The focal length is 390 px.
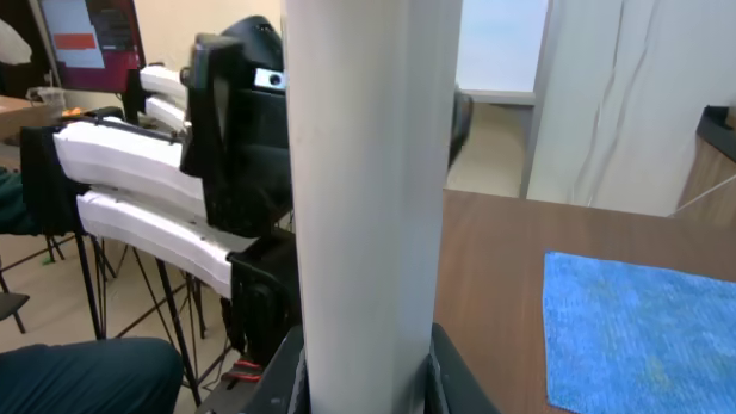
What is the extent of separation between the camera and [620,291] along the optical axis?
54.5 cm

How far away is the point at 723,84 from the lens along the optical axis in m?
1.392

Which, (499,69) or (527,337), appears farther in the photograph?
(499,69)

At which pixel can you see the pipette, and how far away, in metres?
(372,172), 0.056 metres

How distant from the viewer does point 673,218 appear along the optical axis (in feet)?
2.382

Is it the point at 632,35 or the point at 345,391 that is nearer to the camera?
the point at 345,391

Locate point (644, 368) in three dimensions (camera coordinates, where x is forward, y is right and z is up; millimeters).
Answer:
(431, 307, -178)

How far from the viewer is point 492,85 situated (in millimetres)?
1338

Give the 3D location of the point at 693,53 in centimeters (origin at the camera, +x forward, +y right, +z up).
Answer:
(139.0, 115.2, 54.5)

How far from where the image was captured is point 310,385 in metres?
0.076

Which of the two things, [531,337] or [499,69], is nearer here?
[531,337]

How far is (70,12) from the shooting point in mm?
1626

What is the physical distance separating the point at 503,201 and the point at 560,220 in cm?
11.6

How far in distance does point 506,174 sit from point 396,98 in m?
1.506

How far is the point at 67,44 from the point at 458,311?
204.8 cm

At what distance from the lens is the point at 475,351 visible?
0.460 m

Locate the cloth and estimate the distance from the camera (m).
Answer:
[647,327], 0.485 m

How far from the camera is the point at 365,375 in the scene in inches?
2.62

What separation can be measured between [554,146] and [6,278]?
268.9 centimetres
